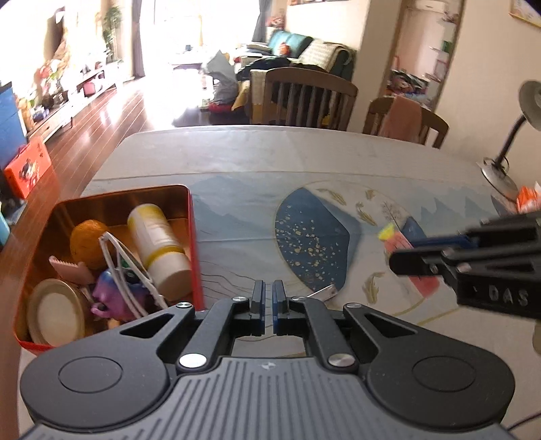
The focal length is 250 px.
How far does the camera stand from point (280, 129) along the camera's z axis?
0.536m

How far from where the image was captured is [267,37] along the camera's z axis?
143.77 inches

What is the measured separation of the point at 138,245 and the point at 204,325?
0.601 feet

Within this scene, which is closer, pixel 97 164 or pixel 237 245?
pixel 237 245

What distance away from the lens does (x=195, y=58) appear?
2512 mm

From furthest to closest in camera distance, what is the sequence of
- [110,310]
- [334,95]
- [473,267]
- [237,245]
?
[334,95] → [237,245] → [110,310] → [473,267]

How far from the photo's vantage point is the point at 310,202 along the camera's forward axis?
14.57 inches

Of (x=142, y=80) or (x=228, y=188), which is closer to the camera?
(x=228, y=188)

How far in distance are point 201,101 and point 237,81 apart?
1.904 feet

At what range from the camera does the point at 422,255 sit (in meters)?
0.137

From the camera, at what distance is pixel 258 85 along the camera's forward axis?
1.659 m

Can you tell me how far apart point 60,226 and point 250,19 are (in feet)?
15.938

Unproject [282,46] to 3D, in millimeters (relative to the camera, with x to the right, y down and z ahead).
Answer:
(184, -2144, 2484)

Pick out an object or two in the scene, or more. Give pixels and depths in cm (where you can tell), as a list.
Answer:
- metal clip (324, 292)
- red tin (191, 237): 22.3 cm

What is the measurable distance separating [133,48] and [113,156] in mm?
4488

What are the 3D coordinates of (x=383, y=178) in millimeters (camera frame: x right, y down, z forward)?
(225, -92, 450)

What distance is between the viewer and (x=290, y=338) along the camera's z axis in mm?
226

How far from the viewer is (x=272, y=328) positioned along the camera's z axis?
231 millimetres
